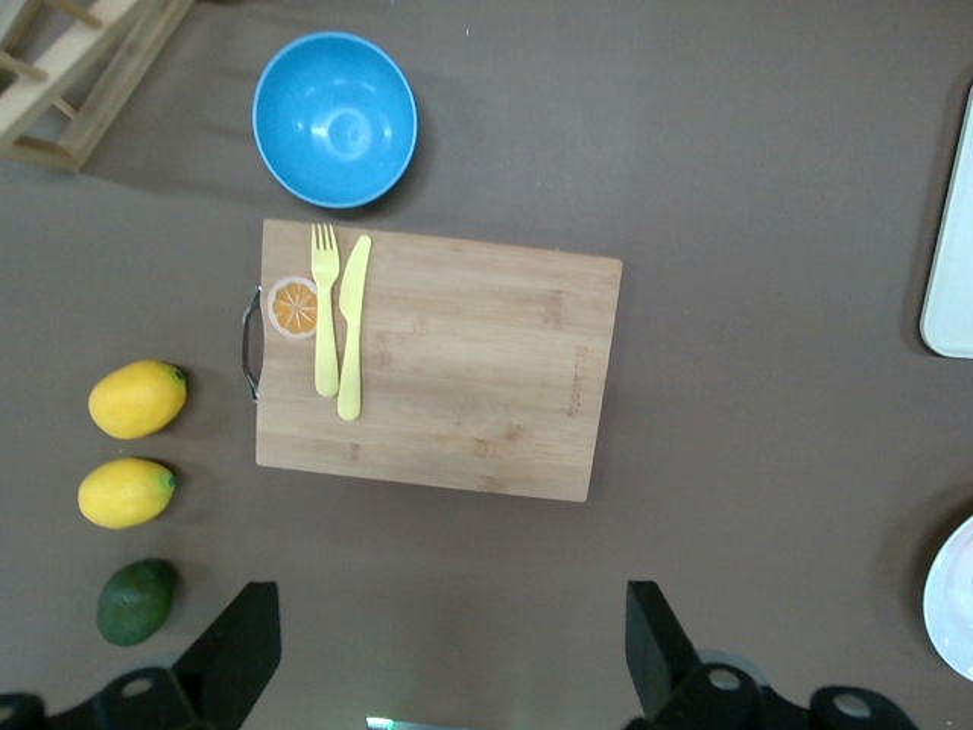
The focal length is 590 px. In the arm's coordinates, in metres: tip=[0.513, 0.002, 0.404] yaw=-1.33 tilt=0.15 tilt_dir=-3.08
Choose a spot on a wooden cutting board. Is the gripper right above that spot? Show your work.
Wooden cutting board: pixel (488, 335)
Going straight down, the gripper lands at: (491, 338)
Offset right in the picture ~ -0.002 m
Offset up in the picture ~ 0.004 m
Picture right, in the arm's axes = (cos(yaw), sin(yaw)) = (cos(-1.33), sin(-1.33)) = (0.238, -0.971)
Picture up, in the arm's axes = (-sin(yaw), cos(yaw)) = (0.971, 0.238)
Move = offset right * picture right + offset up * picture up = -0.002 * (0.238, -0.971) + 0.004 * (0.971, 0.238) = (0.003, 0.003) m
New position = tip + move = (0.513, 0.002) + (0.003, 0.003) = (0.516, 0.005) m
Distance to move = sqrt(0.003**2 + 0.003**2) = 0.004 m
Lined up (within 0.02 m)? 0.004 < 0.02, so yes
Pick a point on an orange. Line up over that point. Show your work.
Orange: pixel (292, 300)
Going straight down, the gripper lands at: (491, 338)
Offset right in the picture ~ -0.181 m
Offset up in the picture ~ 0.040 m
Picture right, in the arm's axes = (cos(yaw), sin(yaw)) = (cos(-1.33), sin(-1.33)) = (0.238, -0.971)
Picture up, in the arm's axes = (-sin(yaw), cos(yaw)) = (0.971, 0.238)
Move = offset right * picture right + offset up * picture up = -0.181 * (0.238, -0.971) + 0.040 * (0.971, 0.238) = (-0.004, 0.185) m
New position = tip + move = (0.513, 0.002) + (-0.004, 0.185) = (0.509, 0.187) m
Distance to move = sqrt((-0.004)**2 + 0.185**2) = 0.185 m
Already lined up (within 0.02 m)? 0.185 >= 0.02, so no
